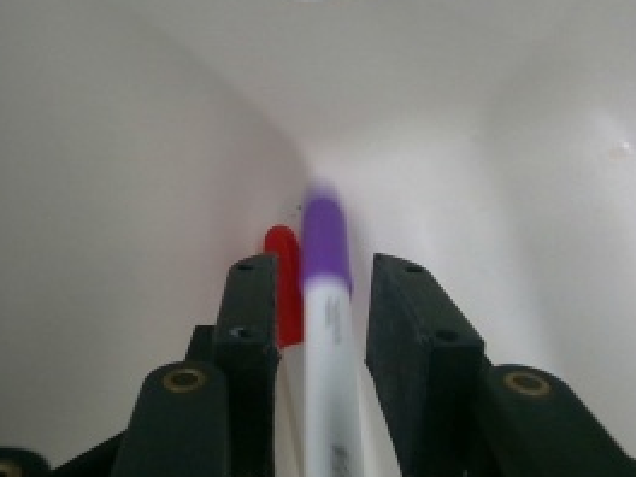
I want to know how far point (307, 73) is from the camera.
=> 0.173 m from the camera.
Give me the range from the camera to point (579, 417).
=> Depth: 0.063 m.
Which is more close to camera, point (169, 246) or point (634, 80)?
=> Closer: point (169, 246)
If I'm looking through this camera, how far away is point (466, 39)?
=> I'd say 0.175 m.
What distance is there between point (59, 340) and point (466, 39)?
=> Looks like 0.152 m.
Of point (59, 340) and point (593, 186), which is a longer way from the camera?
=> The more distant is point (593, 186).
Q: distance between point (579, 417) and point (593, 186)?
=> ~0.163 m
